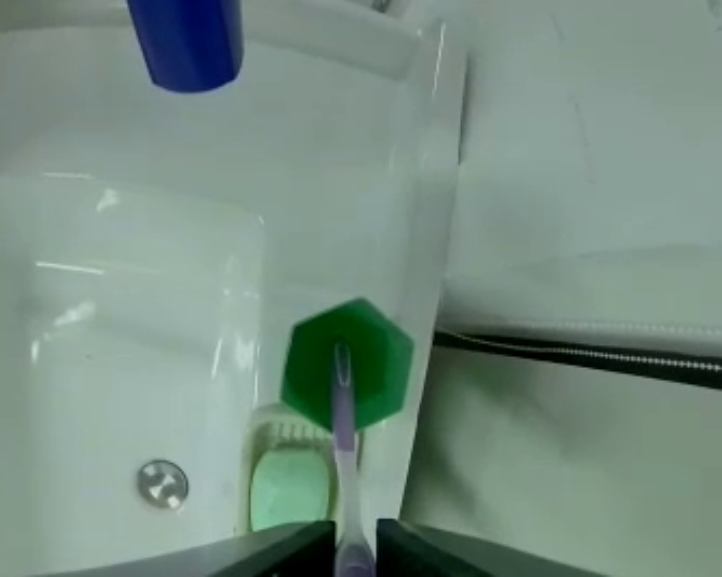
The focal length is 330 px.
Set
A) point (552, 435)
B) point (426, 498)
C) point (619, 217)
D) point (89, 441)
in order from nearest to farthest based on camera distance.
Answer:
point (619, 217)
point (552, 435)
point (89, 441)
point (426, 498)

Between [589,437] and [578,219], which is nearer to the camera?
[578,219]

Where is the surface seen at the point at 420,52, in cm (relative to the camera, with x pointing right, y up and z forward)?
(5.4, 22.0, 28.0)

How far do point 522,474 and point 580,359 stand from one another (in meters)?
0.12

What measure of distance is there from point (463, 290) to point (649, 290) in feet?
0.42

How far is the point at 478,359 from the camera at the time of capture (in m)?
0.36

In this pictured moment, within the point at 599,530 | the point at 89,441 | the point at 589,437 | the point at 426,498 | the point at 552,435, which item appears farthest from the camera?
the point at 426,498

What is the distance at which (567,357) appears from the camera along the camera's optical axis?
26.6cm

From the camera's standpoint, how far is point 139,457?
289 mm

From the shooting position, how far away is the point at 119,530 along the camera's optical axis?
10.44 inches

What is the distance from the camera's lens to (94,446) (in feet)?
0.91

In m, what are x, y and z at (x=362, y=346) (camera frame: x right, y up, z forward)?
(0.001, -0.029, 0.161)

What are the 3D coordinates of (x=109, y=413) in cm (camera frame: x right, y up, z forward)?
(-28.0, -12.7, 28.8)

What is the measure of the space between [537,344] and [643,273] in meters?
0.20

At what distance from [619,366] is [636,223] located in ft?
0.57

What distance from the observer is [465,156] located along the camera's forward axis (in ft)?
0.80

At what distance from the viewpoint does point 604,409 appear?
0.21 metres

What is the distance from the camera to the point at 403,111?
0.29 m

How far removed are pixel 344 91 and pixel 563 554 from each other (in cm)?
44.5

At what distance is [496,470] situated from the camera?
0.28 meters

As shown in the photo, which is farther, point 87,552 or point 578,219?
point 87,552

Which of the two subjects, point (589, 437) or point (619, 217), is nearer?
point (619, 217)
